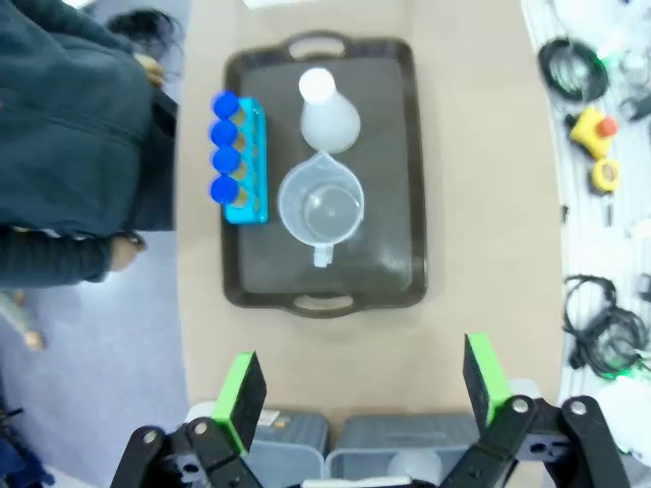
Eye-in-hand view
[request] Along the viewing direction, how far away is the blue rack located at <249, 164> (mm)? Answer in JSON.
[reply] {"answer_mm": 480}
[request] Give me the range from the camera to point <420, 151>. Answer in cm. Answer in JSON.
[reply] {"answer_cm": 47.7}
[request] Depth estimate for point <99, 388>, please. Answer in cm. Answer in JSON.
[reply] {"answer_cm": 157.9}
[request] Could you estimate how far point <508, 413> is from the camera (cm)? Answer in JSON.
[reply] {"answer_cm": 8.7}
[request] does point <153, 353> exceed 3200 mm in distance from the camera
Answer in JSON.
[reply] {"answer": false}
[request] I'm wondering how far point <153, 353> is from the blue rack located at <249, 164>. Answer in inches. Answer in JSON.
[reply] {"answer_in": 55.3}
